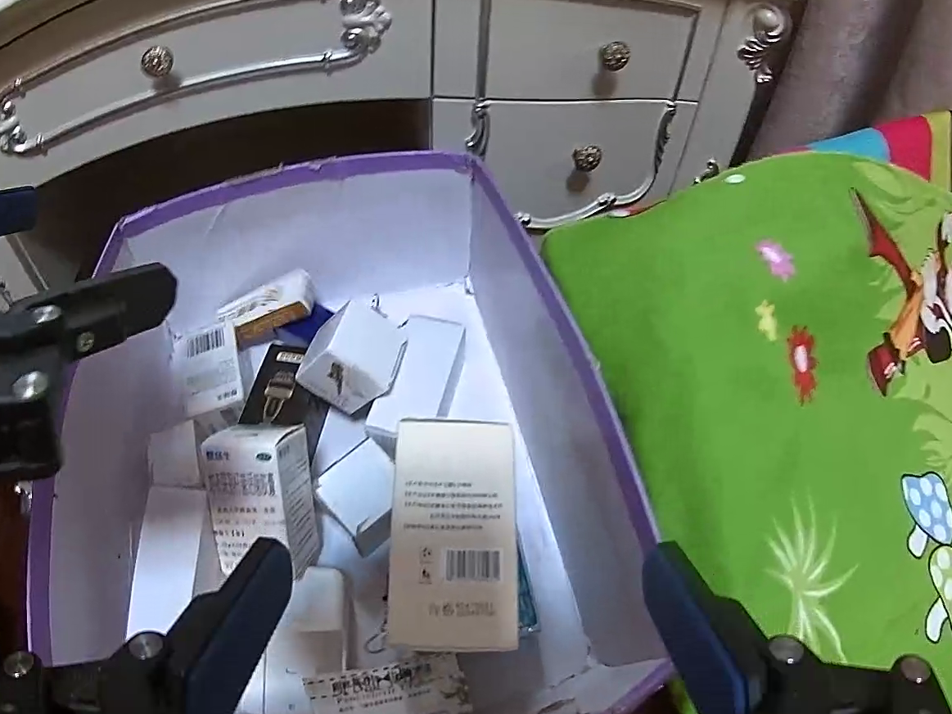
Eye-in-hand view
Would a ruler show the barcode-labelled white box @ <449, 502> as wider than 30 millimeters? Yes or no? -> yes
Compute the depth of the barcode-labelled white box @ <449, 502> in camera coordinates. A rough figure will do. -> approximately 227 millimeters
